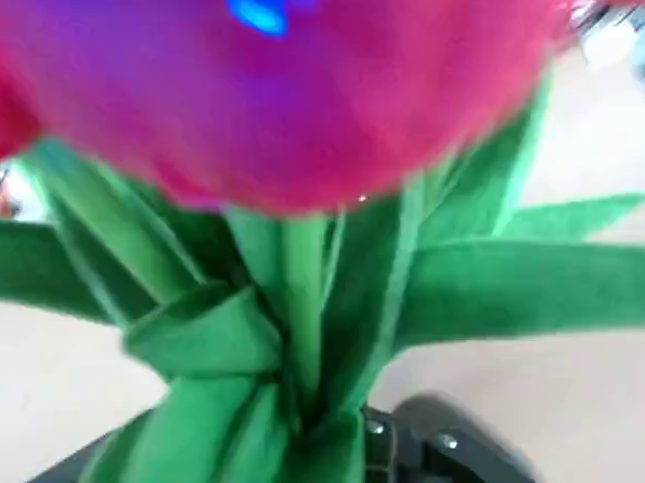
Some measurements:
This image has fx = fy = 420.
<question>What distance is the spot at pixel (129, 370) from the camera at? [millimeters] No need to be exact. Leave out the unit.</question>
<answer>504</answer>
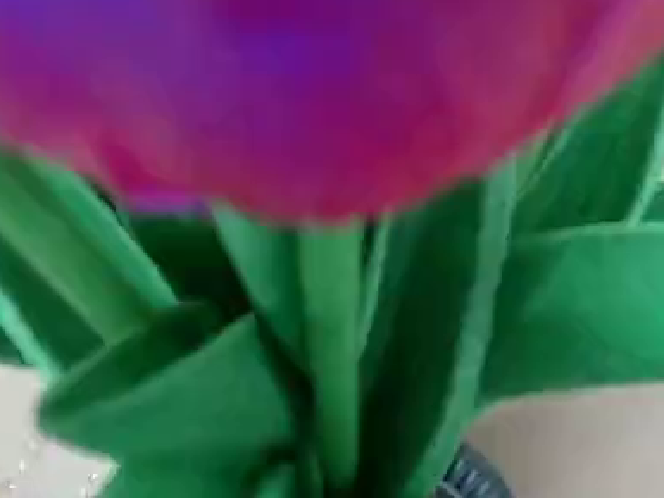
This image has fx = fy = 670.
<question>What distance is the spot at pixel (16, 440) from the camera at? [millimeters] No need to be exact. Leave out the unit.</question>
<answer>447</answer>
